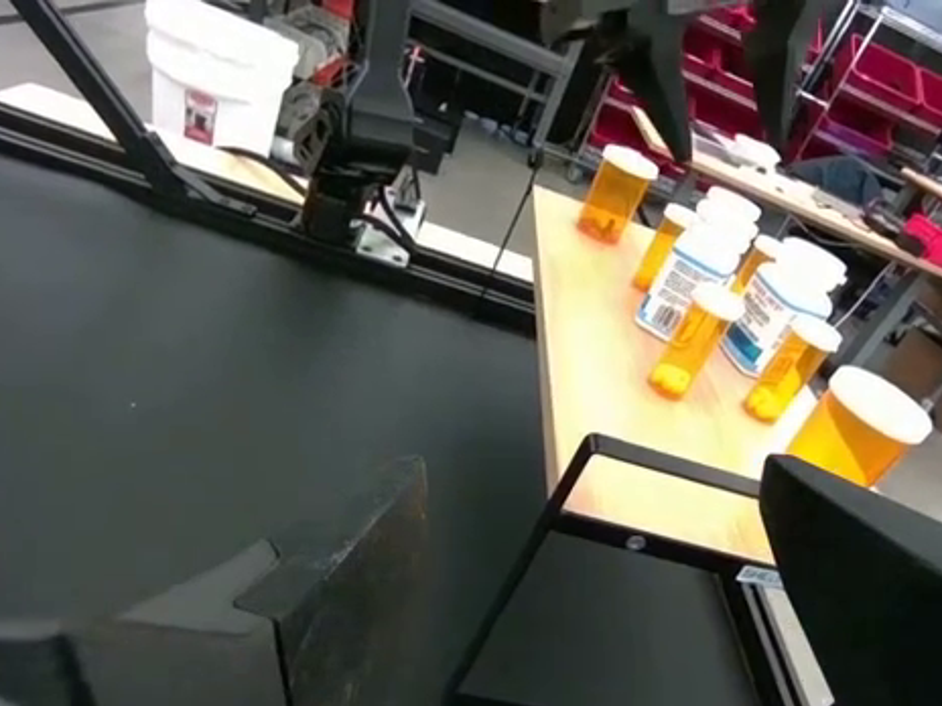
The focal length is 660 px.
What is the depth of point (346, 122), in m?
0.55
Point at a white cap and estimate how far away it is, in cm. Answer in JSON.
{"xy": [880, 404], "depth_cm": 29.2}
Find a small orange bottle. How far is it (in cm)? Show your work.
Location: (717, 305)
Opposite edges: (655, 389), (728, 288)
Span in the image = √((728 − 655)² + (389 − 288)²) = 125 px
True span ≈ 6.5 cm
Distance = focal length × true span / span in the image = 660 × 6.5 / 125 = 34.3 cm
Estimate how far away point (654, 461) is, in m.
0.24
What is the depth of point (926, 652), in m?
0.07
